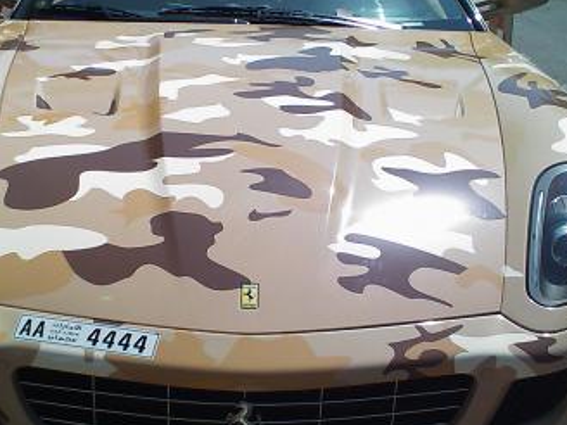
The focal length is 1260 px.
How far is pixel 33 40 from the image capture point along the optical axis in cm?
399

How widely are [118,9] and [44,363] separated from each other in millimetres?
1934

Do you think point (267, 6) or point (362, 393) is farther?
point (267, 6)

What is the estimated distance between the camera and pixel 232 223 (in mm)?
2921

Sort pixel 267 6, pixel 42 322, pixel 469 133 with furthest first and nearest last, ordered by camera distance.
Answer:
pixel 267 6
pixel 469 133
pixel 42 322

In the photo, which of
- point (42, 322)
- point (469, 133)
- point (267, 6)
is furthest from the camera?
point (267, 6)

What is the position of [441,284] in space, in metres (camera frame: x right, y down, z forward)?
(0.35, 0.16, 2.82)

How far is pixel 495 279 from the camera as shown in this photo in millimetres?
2862

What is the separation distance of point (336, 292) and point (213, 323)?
0.28m

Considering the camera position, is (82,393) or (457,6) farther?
(457,6)

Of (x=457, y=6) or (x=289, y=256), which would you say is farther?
(x=457, y=6)

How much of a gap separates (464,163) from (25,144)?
1115 millimetres

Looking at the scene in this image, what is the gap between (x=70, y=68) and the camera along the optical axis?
3.71m

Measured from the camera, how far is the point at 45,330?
270 centimetres

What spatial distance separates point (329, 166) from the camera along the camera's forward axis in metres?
3.14

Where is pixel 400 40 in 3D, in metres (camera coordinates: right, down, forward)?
(0.38, -0.56, 4.12)

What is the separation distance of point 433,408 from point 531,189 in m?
0.65

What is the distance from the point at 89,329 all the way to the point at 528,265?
3.33 ft

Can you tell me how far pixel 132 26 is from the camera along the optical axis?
417 centimetres

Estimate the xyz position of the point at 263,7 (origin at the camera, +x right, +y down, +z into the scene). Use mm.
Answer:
(-69, -712, 4378)

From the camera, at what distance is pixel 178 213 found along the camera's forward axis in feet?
9.63

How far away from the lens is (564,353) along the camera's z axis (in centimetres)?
282

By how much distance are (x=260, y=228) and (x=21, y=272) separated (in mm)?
549
